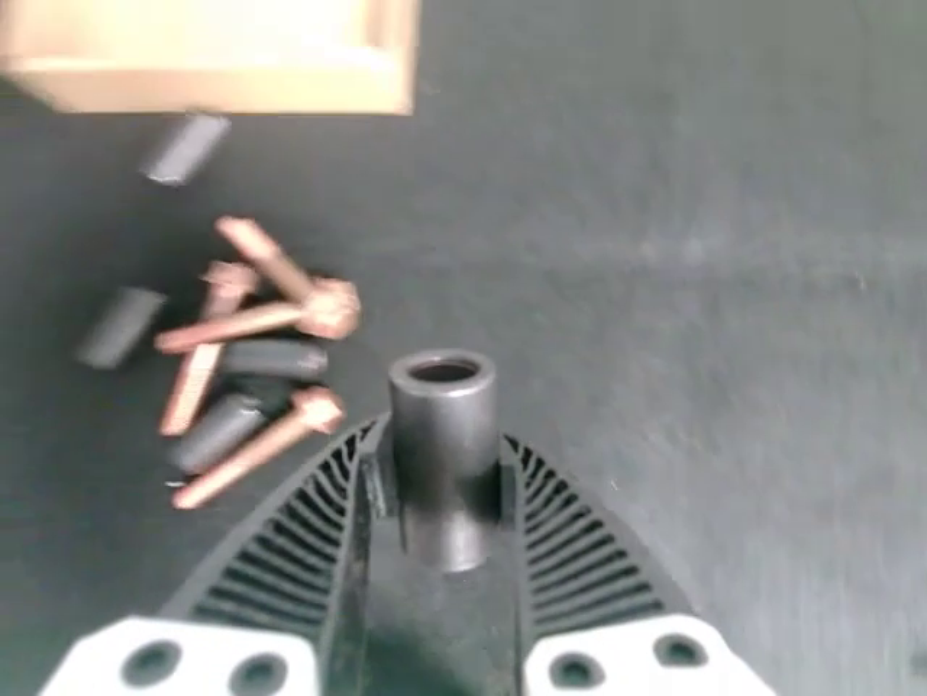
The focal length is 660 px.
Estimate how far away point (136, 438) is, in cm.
28.9
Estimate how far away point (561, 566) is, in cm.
9.3
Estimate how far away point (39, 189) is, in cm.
30.5
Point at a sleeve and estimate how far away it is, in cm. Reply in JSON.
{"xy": [442, 406], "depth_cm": 11.6}
